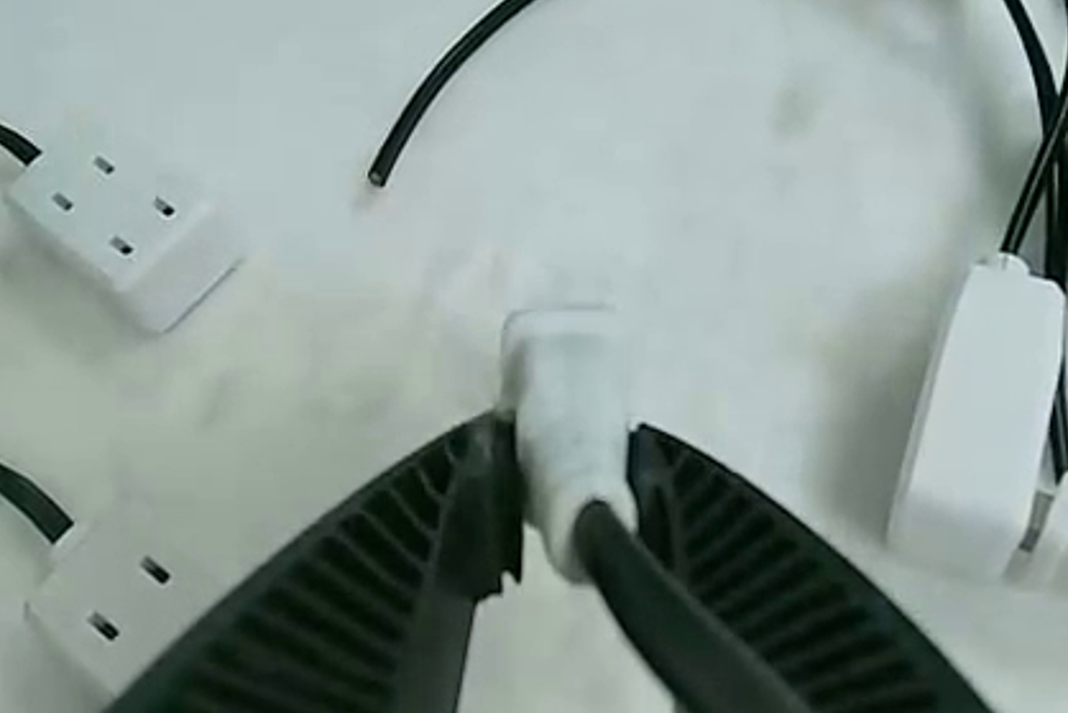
the white adapter @ <131, 223> grip opening:
3 centimeters
the white adapter @ <131, 223> overall length:
5 centimeters
the white adapter @ <131, 223>–the plug @ <121, 594> distance:
8 centimeters
